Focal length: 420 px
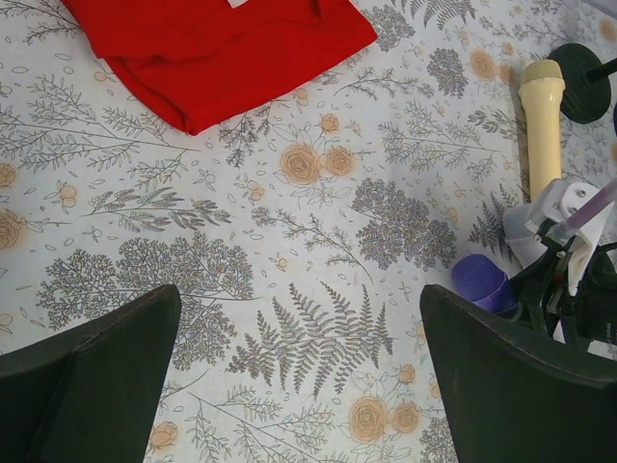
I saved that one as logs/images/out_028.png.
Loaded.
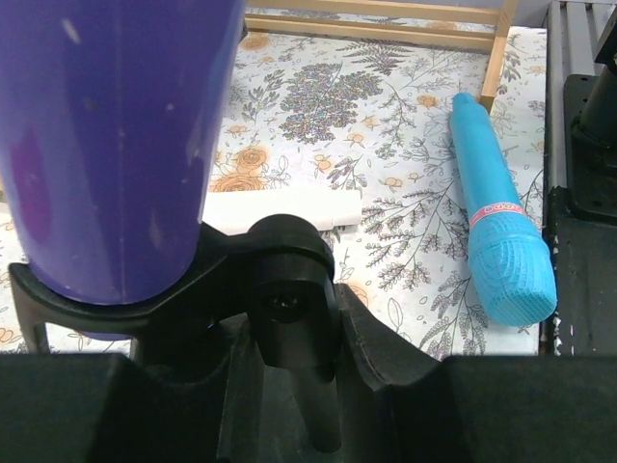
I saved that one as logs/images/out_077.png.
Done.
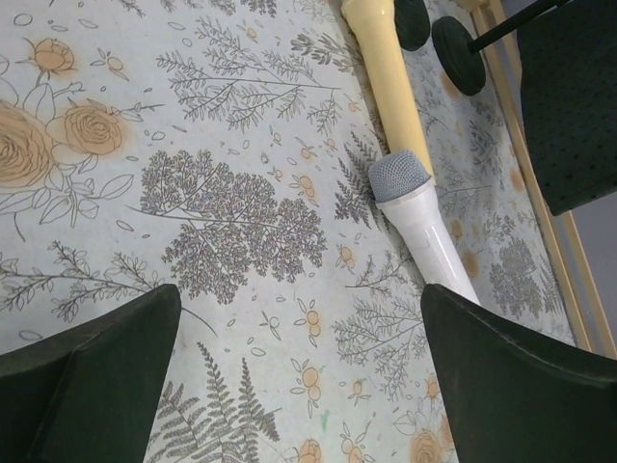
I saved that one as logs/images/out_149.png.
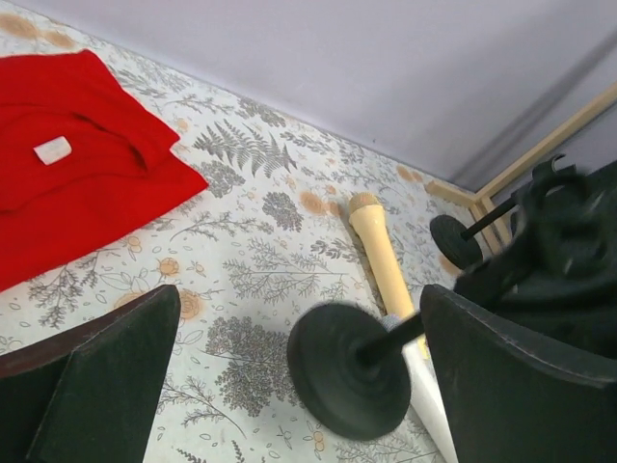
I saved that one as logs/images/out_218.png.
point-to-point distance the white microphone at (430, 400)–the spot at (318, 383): 18.3 cm
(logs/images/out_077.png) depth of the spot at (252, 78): 47.3 cm
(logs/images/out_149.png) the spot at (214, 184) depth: 24.5 cm
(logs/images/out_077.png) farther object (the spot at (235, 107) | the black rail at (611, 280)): the spot at (235, 107)
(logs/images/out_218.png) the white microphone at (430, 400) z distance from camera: 42.2 cm
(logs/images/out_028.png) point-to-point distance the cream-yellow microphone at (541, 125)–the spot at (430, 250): 21.4 cm
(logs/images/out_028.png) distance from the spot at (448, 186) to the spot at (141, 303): 39.3 cm
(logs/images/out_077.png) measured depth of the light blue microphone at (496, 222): 25.1 cm
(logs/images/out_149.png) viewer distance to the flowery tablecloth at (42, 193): 18.2 cm
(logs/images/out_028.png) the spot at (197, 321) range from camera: 32.6 cm
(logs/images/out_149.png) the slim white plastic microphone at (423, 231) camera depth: 33.1 cm
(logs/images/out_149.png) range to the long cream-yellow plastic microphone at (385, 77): 37.0 cm
